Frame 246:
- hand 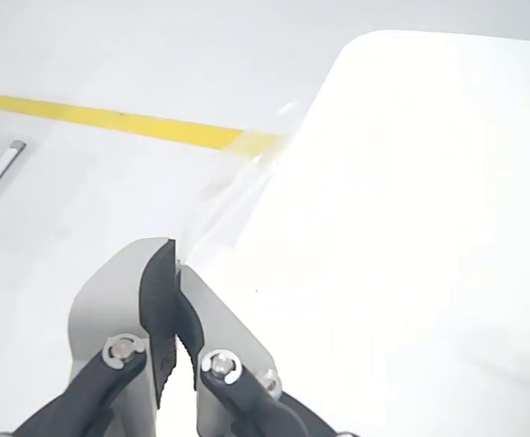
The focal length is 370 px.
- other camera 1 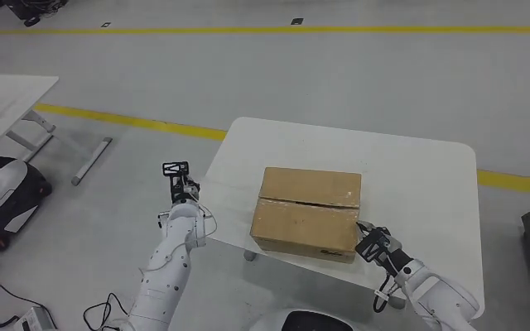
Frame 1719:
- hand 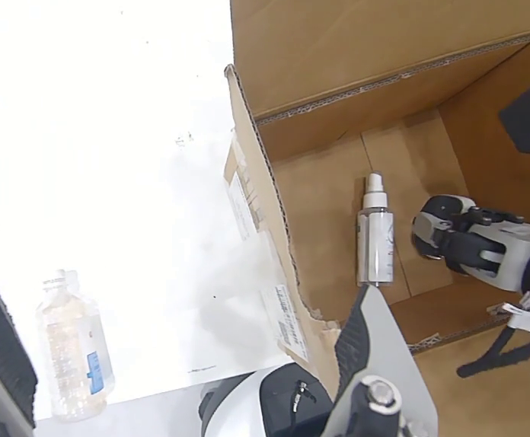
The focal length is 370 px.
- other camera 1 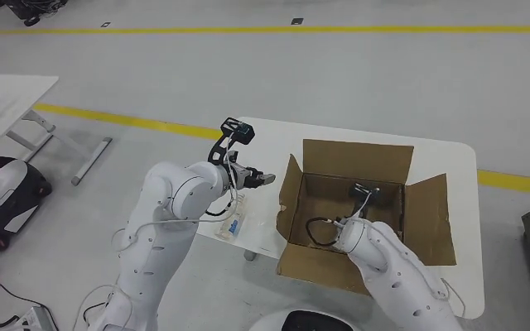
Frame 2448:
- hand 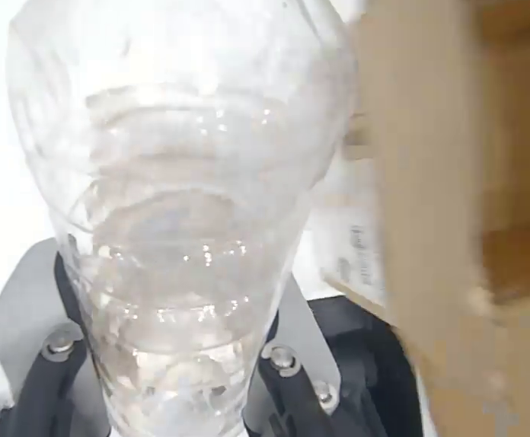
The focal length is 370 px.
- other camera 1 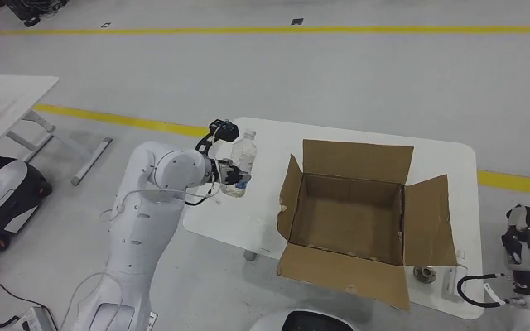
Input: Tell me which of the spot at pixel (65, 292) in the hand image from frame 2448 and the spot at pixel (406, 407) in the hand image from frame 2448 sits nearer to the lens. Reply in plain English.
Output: The spot at pixel (65, 292) in the hand image from frame 2448, I think.
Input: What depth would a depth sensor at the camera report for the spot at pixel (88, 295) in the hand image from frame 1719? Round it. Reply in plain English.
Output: I'd say 0.4 m.
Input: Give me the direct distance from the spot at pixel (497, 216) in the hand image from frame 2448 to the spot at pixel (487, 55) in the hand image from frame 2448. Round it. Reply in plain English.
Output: Straight line: 0.2 m.
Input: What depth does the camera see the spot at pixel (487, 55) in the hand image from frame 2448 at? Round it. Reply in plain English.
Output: Close to 0.5 m.
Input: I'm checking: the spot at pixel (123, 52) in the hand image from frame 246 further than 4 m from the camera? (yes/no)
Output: no
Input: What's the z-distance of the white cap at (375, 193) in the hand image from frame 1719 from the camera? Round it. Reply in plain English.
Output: Roughly 0.5 m from the viewpoint.
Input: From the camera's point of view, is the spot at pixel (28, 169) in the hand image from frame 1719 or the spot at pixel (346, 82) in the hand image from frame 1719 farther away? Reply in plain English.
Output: That would be the spot at pixel (28, 169) in the hand image from frame 1719.
